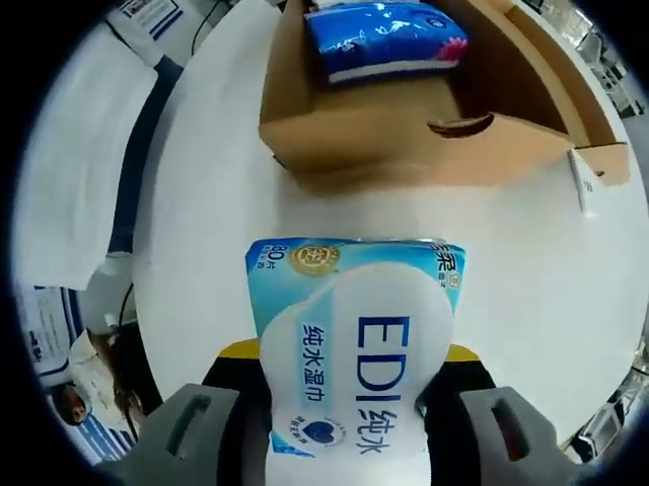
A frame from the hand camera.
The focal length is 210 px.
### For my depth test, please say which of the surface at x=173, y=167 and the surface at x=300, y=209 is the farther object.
the surface at x=173, y=167

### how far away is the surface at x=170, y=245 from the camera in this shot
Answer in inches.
7.0 inches

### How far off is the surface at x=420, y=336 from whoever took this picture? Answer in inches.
2.6 inches

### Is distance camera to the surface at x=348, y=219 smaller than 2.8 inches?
no

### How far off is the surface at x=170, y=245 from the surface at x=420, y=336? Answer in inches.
9.4 inches

